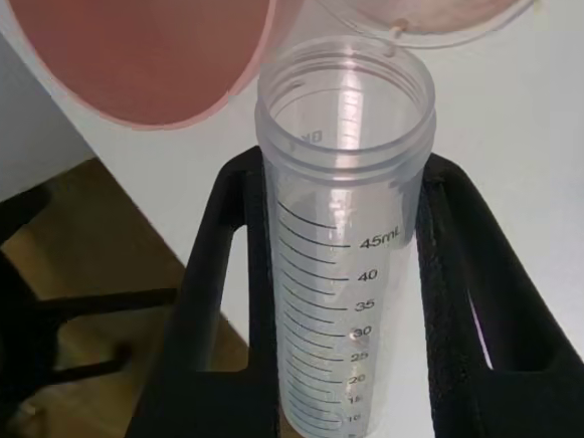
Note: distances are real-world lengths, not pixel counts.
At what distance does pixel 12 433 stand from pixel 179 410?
2669 mm

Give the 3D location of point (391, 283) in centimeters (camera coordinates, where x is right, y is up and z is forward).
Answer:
(2.0, -1.3, 13.0)

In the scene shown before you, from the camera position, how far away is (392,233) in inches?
4.74

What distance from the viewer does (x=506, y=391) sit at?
76 mm

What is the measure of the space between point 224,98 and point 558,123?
0.136 m

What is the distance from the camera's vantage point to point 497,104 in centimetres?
27.4

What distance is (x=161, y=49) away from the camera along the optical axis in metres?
0.309

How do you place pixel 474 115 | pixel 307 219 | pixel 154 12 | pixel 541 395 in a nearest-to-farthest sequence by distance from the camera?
1. pixel 541 395
2. pixel 307 219
3. pixel 474 115
4. pixel 154 12

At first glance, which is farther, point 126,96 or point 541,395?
point 126,96

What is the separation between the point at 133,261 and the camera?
6.007ft

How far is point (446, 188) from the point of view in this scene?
116 millimetres

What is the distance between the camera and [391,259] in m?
0.125

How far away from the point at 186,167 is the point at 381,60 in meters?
0.277

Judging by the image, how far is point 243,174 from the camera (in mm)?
123

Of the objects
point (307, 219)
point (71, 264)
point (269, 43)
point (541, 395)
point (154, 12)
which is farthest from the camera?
point (71, 264)

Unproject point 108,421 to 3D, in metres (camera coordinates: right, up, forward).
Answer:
(-0.582, -0.639, 2.065)

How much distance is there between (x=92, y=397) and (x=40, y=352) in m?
0.939

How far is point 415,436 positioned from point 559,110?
20.7 cm

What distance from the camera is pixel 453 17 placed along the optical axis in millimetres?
269

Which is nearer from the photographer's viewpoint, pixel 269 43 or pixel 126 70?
pixel 269 43

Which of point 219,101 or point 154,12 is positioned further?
point 154,12

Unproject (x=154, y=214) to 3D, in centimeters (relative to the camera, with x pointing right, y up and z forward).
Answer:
(-8.8, 0.3, 41.6)

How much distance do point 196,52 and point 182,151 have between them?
86mm
